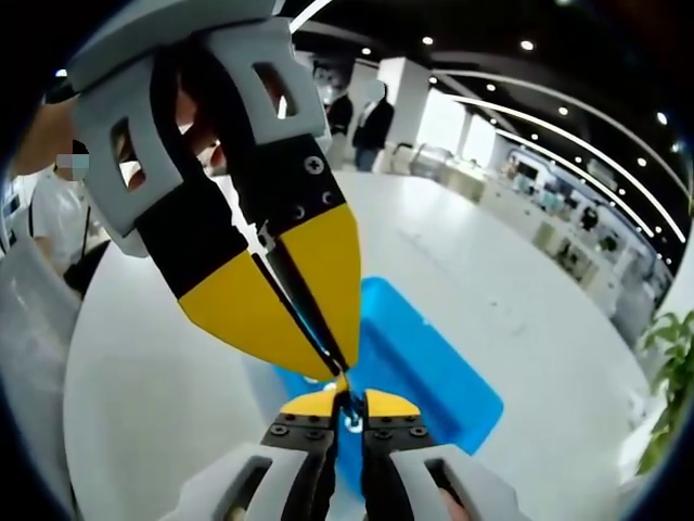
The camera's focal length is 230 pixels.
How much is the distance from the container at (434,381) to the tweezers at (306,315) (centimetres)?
16 centimeters
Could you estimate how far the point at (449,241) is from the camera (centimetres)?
47 centimeters
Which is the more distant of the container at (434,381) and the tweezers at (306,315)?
the container
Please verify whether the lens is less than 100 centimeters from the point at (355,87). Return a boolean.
false
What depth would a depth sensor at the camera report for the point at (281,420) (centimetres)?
7 centimeters
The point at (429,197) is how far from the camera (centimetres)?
74 centimeters
